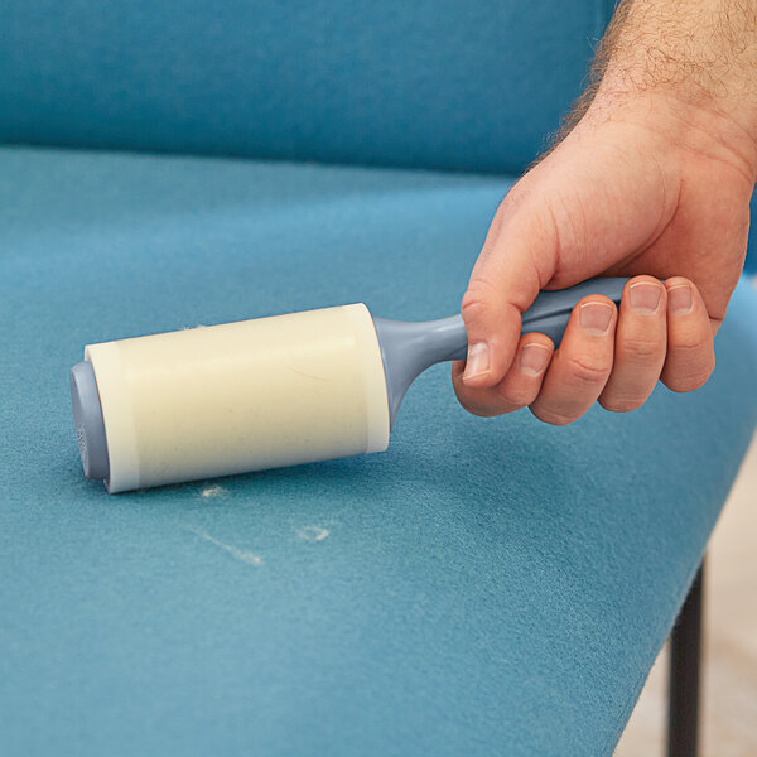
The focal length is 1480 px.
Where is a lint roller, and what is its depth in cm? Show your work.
Position in the image: (264, 389)
Opposite edges: (78, 430), (620, 298)
Span in pixels = √((620 − 78)² + (430 − 298)²) = 558 px
Physical span ≈ 19.6 cm
Depth = focal length × physical span / span in pixels = 1480 × 19.6 / 558 = 52.0 cm
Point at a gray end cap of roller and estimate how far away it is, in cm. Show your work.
Position in the image: (88, 422)
Opposite edges: (81, 362), (99, 480)
Span in pixels = √((99 − 81)² + (480 − 362)²) = 119 px
Physical span ≈ 4.1 cm
Depth = focal length × physical span / span in pixels = 1480 × 4.1 / 119 = 51.0 cm
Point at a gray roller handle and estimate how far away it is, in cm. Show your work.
Position in the image: (454, 340)
Opposite edges: (384, 365), (626, 279)
Span in pixels = √((626 − 384)² + (365 − 279)²) = 257 px
Physical span ≈ 9.6 cm
Depth = focal length × physical span / span in pixels = 1480 × 9.6 / 257 = 55.3 cm
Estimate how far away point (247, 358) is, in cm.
52.2
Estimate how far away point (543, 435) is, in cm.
61.9
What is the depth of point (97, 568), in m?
0.493
